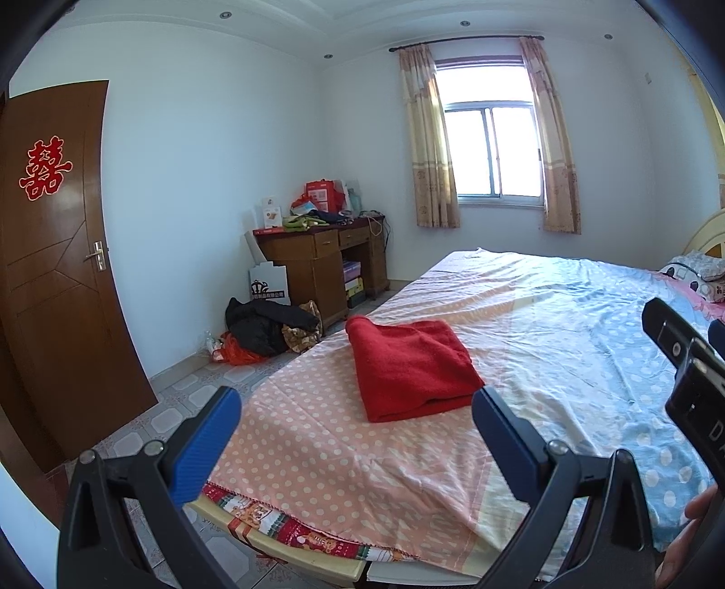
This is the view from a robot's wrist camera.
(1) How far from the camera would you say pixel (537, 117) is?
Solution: 1.59 m.
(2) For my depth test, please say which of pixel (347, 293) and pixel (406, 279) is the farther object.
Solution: Pixel (406, 279), by depth.
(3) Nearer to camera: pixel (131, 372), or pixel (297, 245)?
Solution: Pixel (131, 372) is in front.
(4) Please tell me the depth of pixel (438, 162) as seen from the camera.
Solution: Approximately 2.19 m.
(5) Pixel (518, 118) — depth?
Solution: I'd estimate 1.78 m.
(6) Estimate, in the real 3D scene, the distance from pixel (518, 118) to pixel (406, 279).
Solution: Around 2.04 m, point to point.
